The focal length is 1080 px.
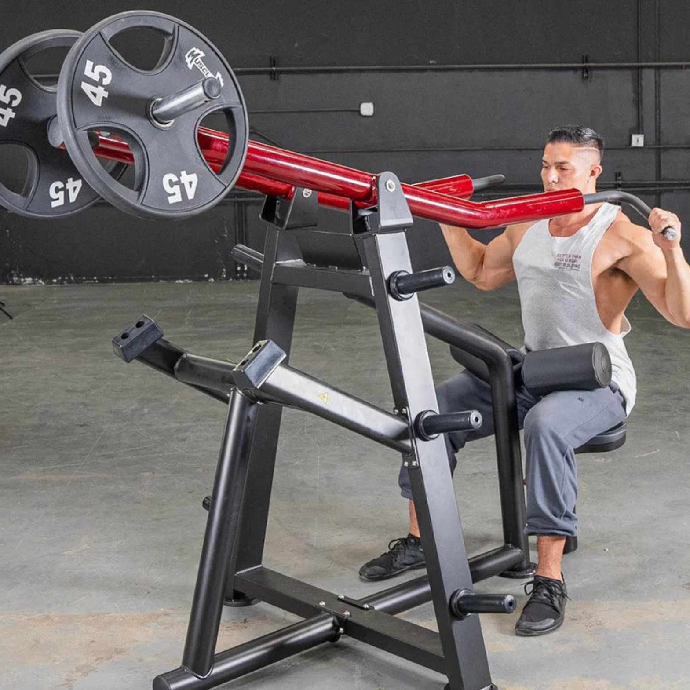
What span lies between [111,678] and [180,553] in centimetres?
74

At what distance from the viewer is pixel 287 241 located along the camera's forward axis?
2403 millimetres

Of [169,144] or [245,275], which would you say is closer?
[169,144]

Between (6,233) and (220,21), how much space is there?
253 centimetres

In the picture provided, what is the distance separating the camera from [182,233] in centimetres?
916

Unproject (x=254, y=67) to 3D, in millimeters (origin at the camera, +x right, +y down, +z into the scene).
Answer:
(-758, -2333, 9051)

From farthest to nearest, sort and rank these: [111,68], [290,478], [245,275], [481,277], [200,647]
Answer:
[245,275] > [290,478] > [481,277] > [200,647] > [111,68]

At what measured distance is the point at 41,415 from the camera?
4.57 m

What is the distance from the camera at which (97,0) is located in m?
8.97

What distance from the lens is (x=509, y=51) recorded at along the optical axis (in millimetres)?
9083

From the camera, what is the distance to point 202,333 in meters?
6.48

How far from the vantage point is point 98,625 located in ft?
8.39

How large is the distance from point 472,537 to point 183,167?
1.68m

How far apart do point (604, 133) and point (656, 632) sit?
7317mm

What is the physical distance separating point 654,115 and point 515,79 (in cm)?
123

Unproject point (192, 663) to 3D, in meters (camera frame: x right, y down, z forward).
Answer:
(-0.30, 0.62, 2.13)

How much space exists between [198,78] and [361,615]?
122 cm

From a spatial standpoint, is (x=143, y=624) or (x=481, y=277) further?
(x=481, y=277)

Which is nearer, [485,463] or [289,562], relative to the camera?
[289,562]

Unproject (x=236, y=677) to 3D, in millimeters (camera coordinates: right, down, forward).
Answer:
(-221, 676, 2207)

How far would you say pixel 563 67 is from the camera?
9.07m

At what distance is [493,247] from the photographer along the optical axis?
2980 millimetres

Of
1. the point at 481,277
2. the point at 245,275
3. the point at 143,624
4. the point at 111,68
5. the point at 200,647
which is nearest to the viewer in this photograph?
the point at 111,68
